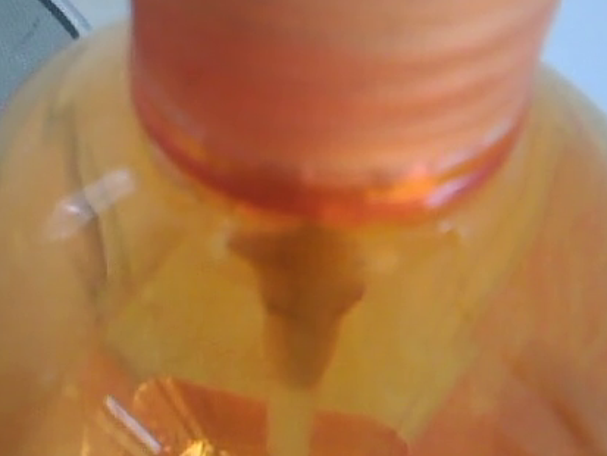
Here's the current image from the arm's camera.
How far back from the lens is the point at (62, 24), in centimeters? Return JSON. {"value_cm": 22.5}
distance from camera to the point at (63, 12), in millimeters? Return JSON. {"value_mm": 227}
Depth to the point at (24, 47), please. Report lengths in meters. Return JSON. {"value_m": 0.222}
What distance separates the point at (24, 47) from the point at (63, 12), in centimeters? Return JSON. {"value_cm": 1.7}
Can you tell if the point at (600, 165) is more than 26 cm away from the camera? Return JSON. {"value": true}
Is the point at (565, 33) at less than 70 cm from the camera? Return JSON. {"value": true}
